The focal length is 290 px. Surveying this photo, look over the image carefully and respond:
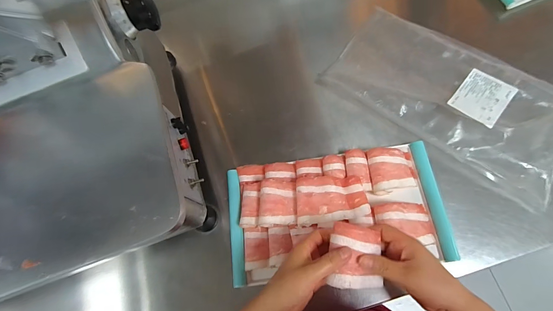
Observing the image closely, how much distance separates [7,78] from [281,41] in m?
0.90

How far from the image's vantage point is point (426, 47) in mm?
559

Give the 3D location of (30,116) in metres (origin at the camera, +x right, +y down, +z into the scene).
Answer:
(-0.335, -0.053, 0.389)

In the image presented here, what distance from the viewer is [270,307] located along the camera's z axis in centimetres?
32.0

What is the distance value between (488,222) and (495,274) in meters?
2.04

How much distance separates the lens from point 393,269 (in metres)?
0.32

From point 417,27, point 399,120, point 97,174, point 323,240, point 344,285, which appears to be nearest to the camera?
point 344,285

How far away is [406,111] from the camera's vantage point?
1.674ft

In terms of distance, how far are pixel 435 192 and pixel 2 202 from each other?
1.963ft

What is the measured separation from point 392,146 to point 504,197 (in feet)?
0.61

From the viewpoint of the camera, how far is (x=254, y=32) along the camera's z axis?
107.0 cm

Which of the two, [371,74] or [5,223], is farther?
[371,74]

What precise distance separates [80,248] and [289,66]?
953mm

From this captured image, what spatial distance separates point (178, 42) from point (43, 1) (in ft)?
2.21

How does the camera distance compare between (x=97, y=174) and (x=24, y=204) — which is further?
(x=97, y=174)

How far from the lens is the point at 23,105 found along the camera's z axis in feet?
1.26

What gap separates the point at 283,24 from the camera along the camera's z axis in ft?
3.53

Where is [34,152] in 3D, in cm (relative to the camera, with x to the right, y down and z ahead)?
(-33.0, -0.5, 39.0)

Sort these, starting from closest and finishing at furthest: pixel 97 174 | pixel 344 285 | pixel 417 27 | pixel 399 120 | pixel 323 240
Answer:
pixel 344 285
pixel 323 240
pixel 97 174
pixel 399 120
pixel 417 27

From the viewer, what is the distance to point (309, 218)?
0.44 m

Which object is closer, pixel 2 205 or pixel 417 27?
pixel 2 205

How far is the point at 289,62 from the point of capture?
45.25 inches

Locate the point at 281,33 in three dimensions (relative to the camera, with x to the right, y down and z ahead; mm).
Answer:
(20, -465, 1094)
